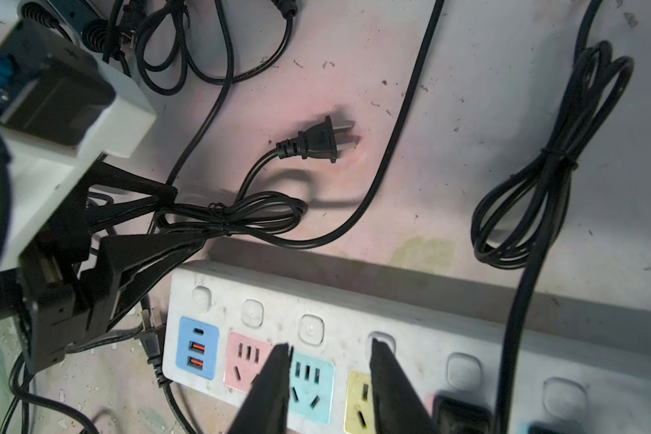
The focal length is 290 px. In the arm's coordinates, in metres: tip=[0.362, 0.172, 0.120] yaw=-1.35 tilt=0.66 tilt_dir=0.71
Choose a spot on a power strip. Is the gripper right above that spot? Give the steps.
Power strip: at (594, 391)
Going straight down, the gripper lands at: (379, 288)
Error right in the image ≈ 0.100 m
Error up in the image ≈ -0.029 m
Image right, in the arm's axes = (cos(yaw), sin(yaw)) = (cos(-1.35), sin(-1.35)) = (0.219, -0.976)
Image up, in the arm's axes = (-sin(yaw), cos(yaw)) = (0.976, 0.219)
Move = error right * image right + error up * image up = 0.100 * (0.219, -0.976) + (-0.029) * (0.976, 0.219) = (-0.006, -0.104) m
New position = tip + move = (0.362, 0.172) + (-0.006, -0.104) = (0.356, 0.068) m
Length of the move = sqrt((-0.006)^2 + (-0.104)^2) = 0.104 m
Lined up (within 0.02 m)? 0.104 >= 0.02, so no
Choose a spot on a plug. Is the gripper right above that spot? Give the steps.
Plug: at (317, 143)
Going straight down, the gripper lands at: (379, 288)
Error right in the image ≈ -0.035 m
Error up in the image ≈ 0.089 m
Image right, in the arm's axes = (cos(yaw), sin(yaw)) = (cos(-1.35), sin(-1.35)) = (0.219, -0.976)
Image up, in the arm's axes = (-sin(yaw), cos(yaw)) = (0.976, 0.219)
Move = error right * image right + error up * image up = -0.035 * (0.219, -0.976) + 0.089 * (0.976, 0.219) = (0.079, 0.054) m
New position = tip + move = (0.362, 0.172) + (0.079, 0.054) = (0.441, 0.226) m
Length of the move = sqrt(0.079^2 + 0.054^2) = 0.096 m
Lined up (within 0.02 m)? 0.096 >= 0.02, so no
